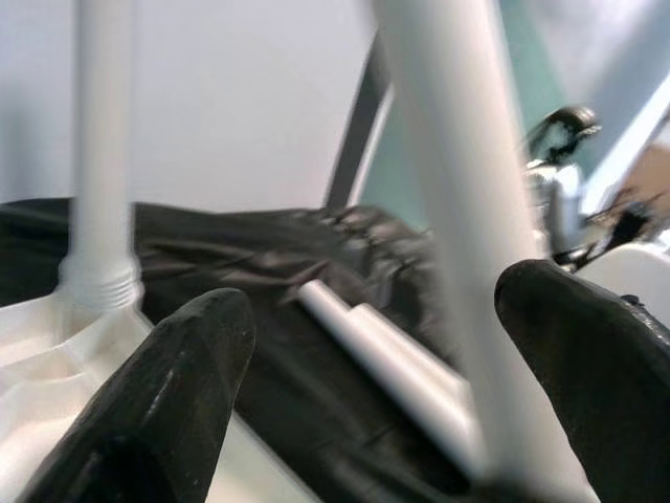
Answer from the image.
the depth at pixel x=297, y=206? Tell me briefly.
Roughly 31.1 inches from the viewpoint.
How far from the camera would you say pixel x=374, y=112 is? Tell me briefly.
30.6 inches.
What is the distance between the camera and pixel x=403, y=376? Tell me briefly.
Around 13.8 inches.
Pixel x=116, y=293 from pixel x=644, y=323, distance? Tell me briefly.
Somewhere around 11.6 inches.
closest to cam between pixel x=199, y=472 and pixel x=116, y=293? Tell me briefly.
Pixel x=199, y=472 is nearer the lens.
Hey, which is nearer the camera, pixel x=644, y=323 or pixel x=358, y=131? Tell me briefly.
That's pixel x=644, y=323.
